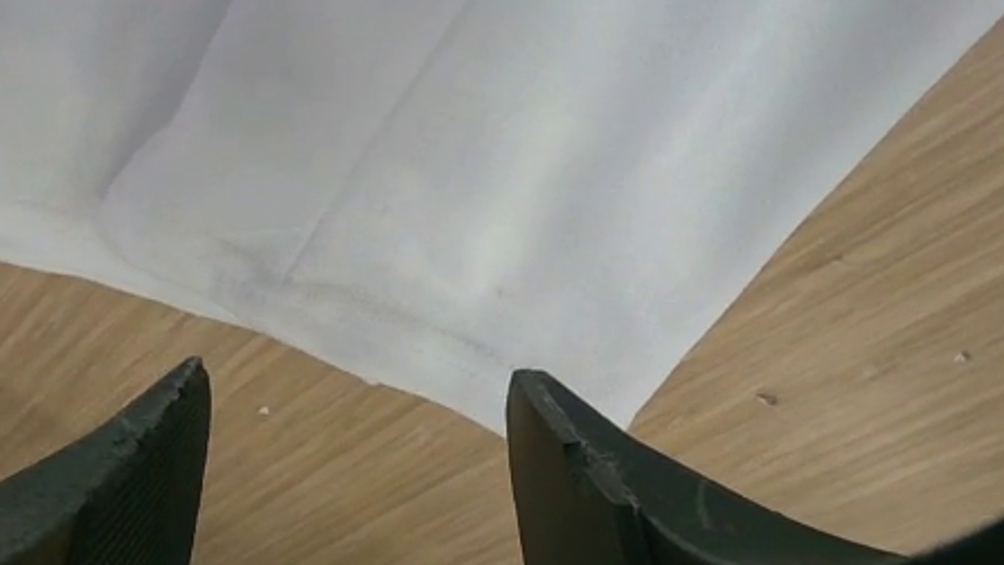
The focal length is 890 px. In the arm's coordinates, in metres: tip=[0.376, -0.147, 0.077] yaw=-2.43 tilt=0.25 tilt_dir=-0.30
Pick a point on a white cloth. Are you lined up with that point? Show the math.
White cloth: at (435, 55)
Where the gripper would land: (406, 173)
Gap right in the picture ≈ 0.005 m
Gap up in the picture ≈ 0.029 m
Picture right, in the arm's axes = (cos(yaw), sin(yaw)) = (cos(-2.43), sin(-2.43)) = (-0.757, -0.653)
Picture up, in the arm's axes = (-sin(yaw), cos(yaw)) = (0.653, -0.757)
Move = gap right * picture right + gap up * picture up = 0.005 * (-0.757, -0.653) + 0.029 * (0.653, -0.757) = (0.015, -0.025) m
New position = tip + move = (0.376, -0.147) + (0.015, -0.025) = (0.391, -0.172) m
Length of the move = sqrt(0.015^2 + (-0.025)^2) = 0.029 m
Lined up (within 0.02 m)? 0.029 >= 0.02, so no
